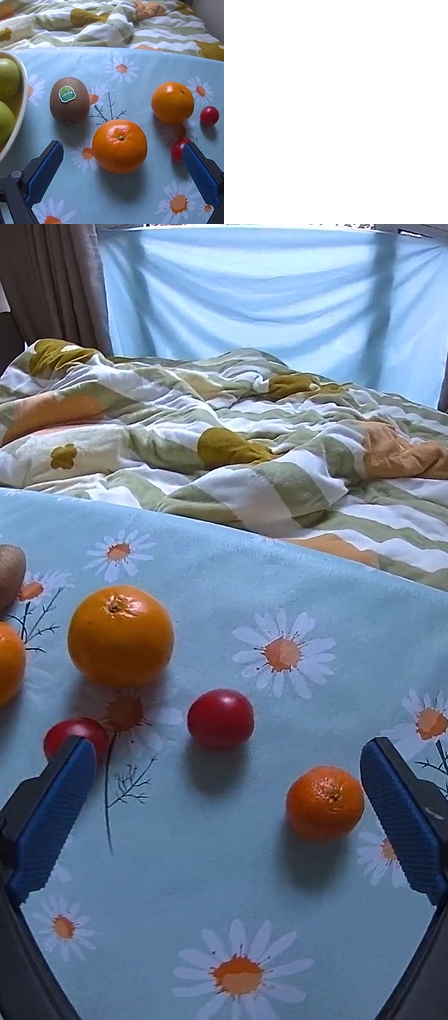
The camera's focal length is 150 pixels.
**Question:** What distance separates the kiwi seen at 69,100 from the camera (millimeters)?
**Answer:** 163

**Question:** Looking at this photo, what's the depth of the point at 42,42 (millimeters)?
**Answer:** 463

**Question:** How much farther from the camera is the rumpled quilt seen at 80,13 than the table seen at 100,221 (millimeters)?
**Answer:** 381

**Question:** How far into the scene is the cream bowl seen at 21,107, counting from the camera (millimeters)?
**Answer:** 151

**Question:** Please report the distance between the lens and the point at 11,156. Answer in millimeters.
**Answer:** 158

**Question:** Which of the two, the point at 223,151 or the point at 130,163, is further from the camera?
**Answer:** point at 223,151

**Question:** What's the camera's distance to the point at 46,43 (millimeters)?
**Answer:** 452

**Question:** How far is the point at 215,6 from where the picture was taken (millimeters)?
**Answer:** 693

